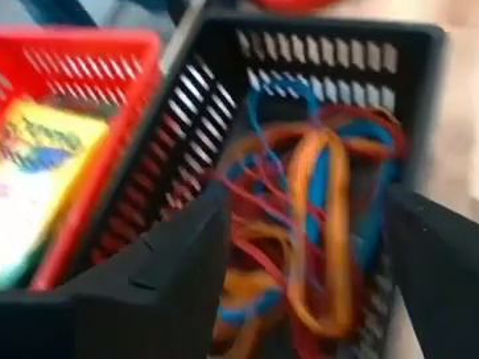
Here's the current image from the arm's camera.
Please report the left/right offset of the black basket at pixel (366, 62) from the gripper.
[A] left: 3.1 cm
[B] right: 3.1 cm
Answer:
B
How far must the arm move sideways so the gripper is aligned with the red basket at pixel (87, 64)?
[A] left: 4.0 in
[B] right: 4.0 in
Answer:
A
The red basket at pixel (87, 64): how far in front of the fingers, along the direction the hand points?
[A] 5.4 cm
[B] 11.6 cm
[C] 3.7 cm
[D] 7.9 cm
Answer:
B
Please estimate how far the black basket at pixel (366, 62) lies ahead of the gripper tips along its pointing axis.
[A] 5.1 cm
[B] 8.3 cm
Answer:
B
